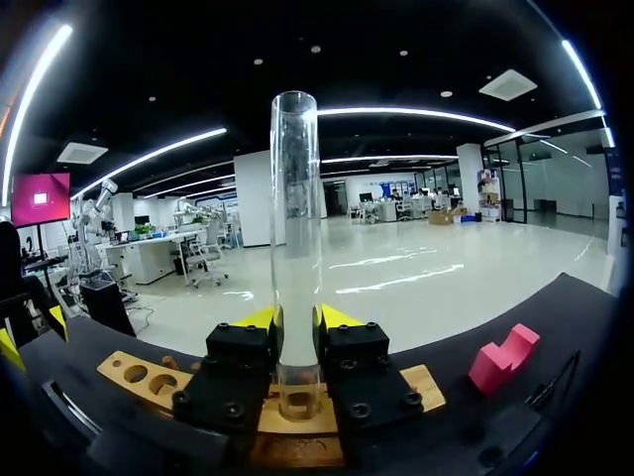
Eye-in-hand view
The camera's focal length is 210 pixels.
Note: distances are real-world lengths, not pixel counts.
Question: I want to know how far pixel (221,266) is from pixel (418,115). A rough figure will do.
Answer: 4.9 metres.

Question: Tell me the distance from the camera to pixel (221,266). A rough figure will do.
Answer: 3.6 metres.

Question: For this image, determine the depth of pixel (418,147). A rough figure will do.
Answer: 4.8 metres.

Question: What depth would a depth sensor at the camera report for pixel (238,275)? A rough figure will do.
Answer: 3.0 metres.

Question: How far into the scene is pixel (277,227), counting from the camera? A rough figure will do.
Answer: 0.1 metres.

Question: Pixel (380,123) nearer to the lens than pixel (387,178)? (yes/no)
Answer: Yes.

